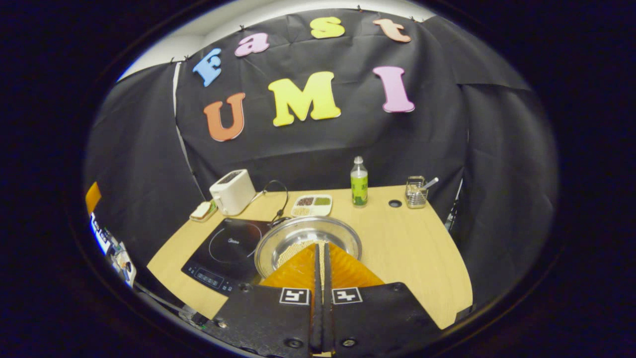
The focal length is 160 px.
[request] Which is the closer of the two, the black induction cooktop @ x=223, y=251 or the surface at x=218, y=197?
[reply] black induction cooktop @ x=223, y=251
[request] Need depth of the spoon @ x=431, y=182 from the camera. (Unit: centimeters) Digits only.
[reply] 46.0
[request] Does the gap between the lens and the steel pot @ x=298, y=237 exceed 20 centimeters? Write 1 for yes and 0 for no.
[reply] 1
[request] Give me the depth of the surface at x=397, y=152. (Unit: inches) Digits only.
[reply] 29.6
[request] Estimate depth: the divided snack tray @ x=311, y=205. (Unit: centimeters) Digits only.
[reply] 65.6
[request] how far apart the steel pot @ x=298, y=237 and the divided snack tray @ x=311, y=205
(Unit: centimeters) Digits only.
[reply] 22.2
